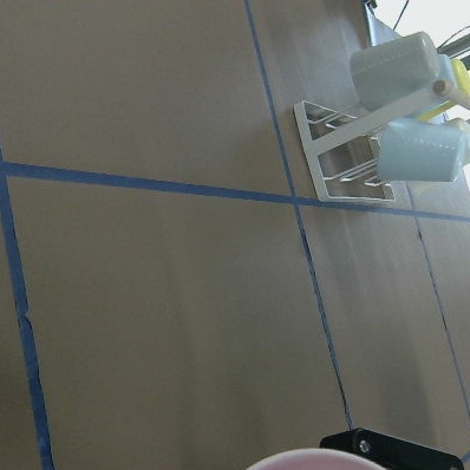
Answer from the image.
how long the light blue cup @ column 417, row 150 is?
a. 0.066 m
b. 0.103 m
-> b
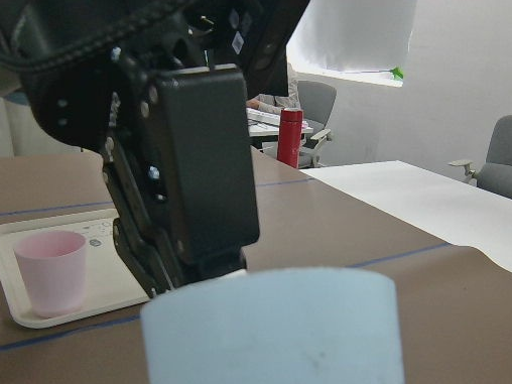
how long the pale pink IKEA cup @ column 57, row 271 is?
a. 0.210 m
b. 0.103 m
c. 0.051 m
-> b
